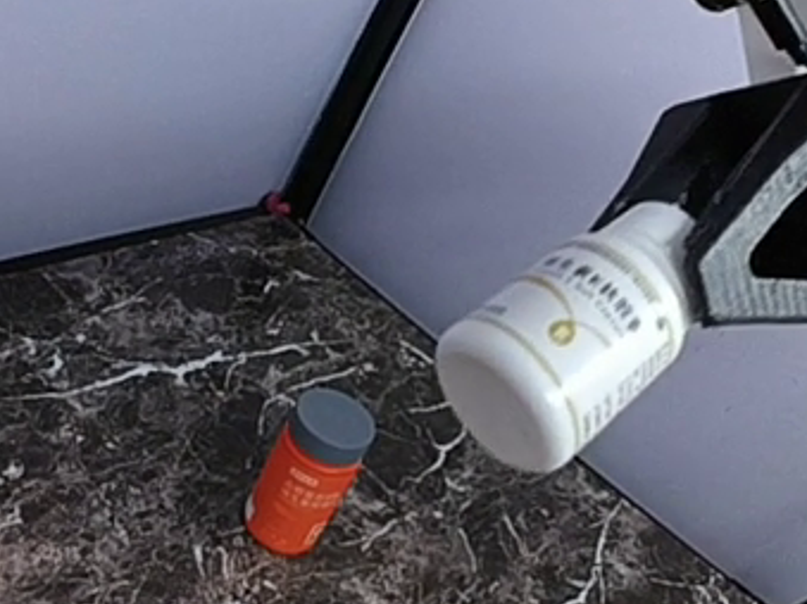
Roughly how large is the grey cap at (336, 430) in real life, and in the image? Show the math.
True span ~ 4.8 cm
Endpoints: (296, 410), (368, 446)
Span in the image = sqrt((368 - 296)**2 + (446 - 410)**2) = 80 px
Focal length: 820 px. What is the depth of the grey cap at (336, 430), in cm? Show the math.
Depth = focal length * true span / span in the image = 820 * 4.8 / 80 = 49.2 cm
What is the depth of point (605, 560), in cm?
66.1
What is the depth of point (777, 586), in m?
0.77
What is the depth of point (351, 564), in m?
0.53
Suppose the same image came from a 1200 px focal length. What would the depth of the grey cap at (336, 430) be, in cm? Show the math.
Depth = focal length * true span / span in the image = 1200 * 4.8 / 80 = 72.0 cm
